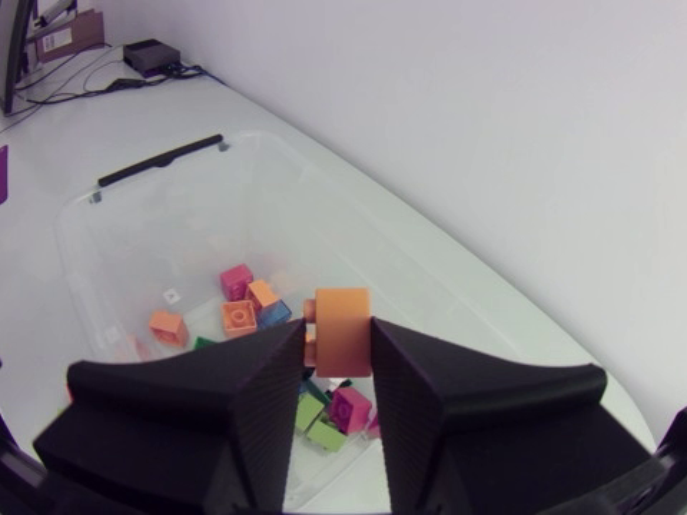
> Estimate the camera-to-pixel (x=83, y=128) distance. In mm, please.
Relative to the camera, pixel (x=83, y=128) sits at a depth of 483 mm.
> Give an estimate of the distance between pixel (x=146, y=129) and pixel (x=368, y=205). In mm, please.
Straight-line distance, pixel (x=146, y=129) to pixel (x=368, y=205): 455 mm.
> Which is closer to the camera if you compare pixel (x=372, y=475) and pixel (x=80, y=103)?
Of pixel (x=372, y=475) and pixel (x=80, y=103), the shallower in depth is pixel (x=372, y=475).
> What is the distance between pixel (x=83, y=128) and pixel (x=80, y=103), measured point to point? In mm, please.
Taking depth into account, pixel (x=83, y=128) and pixel (x=80, y=103) are 156 mm apart.
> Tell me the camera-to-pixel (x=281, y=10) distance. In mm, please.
The distance from the camera to pixel (x=281, y=10) is 487 mm.
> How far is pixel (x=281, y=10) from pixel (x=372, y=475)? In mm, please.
The real-world distance between pixel (x=281, y=10) and pixel (x=372, y=475) is approximately 735 mm.
